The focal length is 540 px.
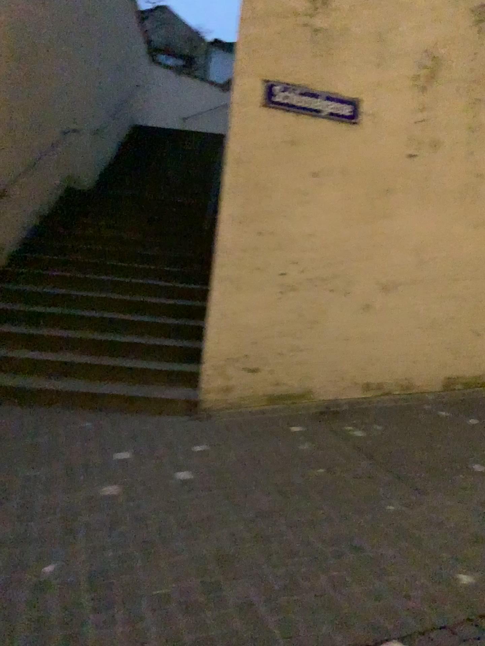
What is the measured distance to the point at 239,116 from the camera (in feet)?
14.7

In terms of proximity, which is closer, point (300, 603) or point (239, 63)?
point (300, 603)

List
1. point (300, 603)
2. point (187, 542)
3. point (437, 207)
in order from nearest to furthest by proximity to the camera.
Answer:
1. point (300, 603)
2. point (187, 542)
3. point (437, 207)

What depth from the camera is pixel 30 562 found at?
7.73ft

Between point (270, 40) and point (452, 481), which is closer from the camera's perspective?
point (452, 481)

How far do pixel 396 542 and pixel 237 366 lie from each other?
218 cm

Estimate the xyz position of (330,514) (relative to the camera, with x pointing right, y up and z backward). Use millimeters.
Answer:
(487, -1086, -2938)

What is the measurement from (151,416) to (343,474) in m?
1.69

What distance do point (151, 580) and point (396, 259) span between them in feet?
11.6

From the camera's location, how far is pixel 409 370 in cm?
497

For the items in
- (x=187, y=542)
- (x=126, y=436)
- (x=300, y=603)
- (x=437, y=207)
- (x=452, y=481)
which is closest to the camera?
(x=300, y=603)

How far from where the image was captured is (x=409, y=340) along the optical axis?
4.94 m

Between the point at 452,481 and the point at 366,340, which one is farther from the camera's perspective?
the point at 366,340

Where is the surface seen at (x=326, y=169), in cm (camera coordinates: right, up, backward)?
(74, 128, -470)

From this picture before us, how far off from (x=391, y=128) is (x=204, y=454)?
3.22m

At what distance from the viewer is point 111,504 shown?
2.91 meters

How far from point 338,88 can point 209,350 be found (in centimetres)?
252

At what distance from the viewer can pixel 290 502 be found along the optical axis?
3055 mm

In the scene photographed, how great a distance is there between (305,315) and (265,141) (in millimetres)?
1525

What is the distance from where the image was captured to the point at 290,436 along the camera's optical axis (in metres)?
4.07

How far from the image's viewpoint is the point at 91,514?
9.16 feet

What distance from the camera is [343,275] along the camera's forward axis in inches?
188

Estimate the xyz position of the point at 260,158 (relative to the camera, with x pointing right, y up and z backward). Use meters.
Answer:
(0.16, 1.32, -4.53)
